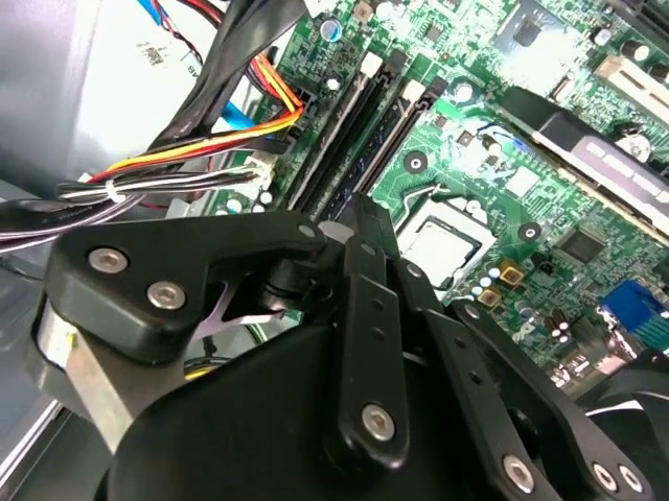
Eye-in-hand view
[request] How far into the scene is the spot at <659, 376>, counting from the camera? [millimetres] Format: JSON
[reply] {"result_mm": 184}
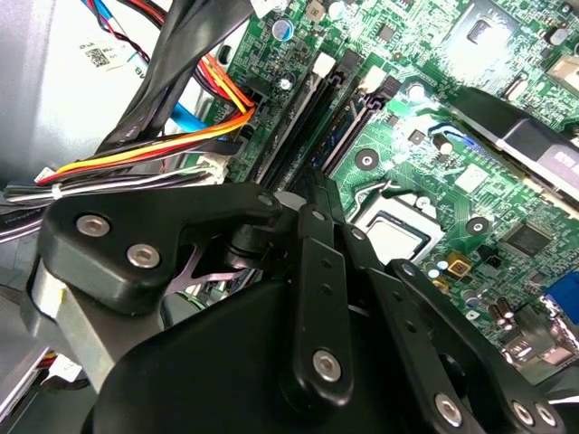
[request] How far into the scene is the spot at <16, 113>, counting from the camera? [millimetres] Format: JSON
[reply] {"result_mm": 198}
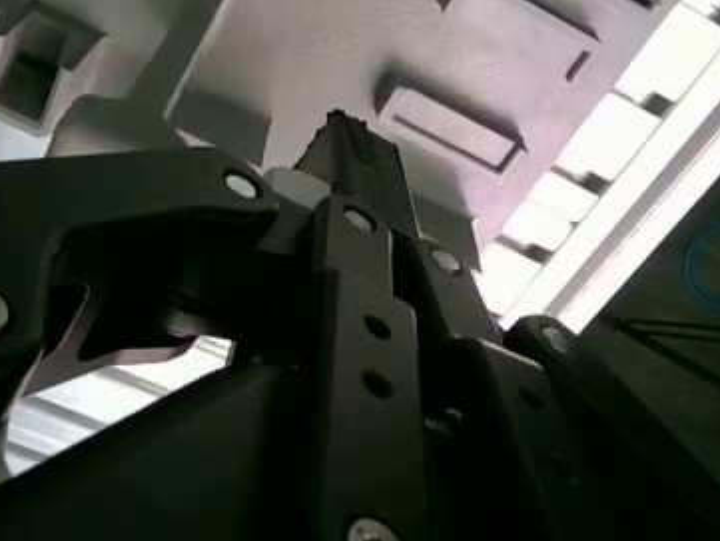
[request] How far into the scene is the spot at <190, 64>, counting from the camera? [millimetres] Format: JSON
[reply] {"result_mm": 204}
